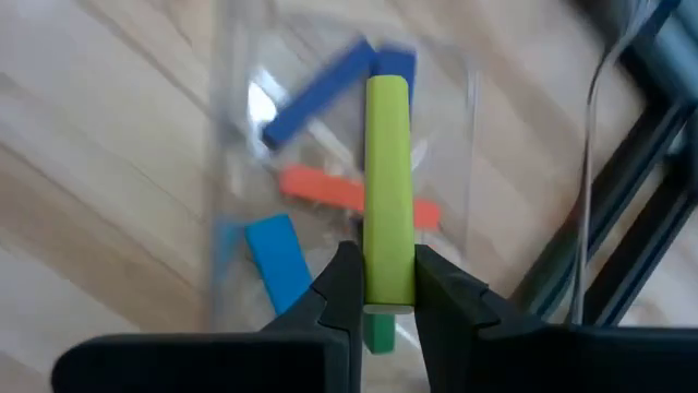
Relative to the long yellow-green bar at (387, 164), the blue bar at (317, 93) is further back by 8 centimetres.
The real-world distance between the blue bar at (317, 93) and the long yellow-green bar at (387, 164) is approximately 10 centimetres.
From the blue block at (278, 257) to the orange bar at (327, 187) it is 5 centimetres.
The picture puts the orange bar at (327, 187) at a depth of 19 centimetres.
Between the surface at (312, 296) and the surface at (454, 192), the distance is 19 centimetres.
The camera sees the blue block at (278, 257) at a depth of 19 centimetres.
